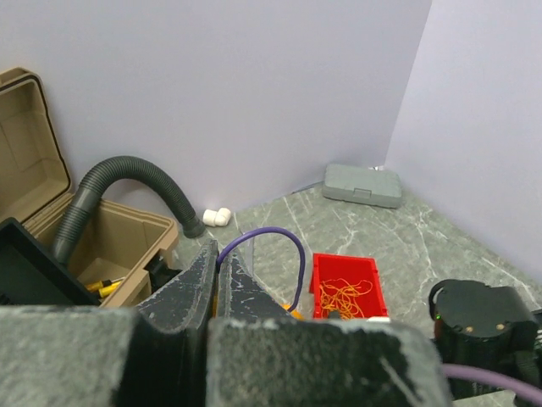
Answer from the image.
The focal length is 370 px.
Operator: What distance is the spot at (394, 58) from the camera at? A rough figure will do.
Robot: about 93 cm
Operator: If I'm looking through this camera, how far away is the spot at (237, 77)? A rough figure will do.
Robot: about 75 cm
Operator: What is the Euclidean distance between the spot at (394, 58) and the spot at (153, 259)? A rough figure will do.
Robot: about 75 cm
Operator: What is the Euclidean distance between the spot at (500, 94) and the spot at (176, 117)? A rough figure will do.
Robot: about 68 cm
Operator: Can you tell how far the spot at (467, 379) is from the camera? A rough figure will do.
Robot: about 32 cm
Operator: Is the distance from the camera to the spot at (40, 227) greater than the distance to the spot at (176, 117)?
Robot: no
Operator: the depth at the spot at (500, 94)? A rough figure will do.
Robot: about 82 cm
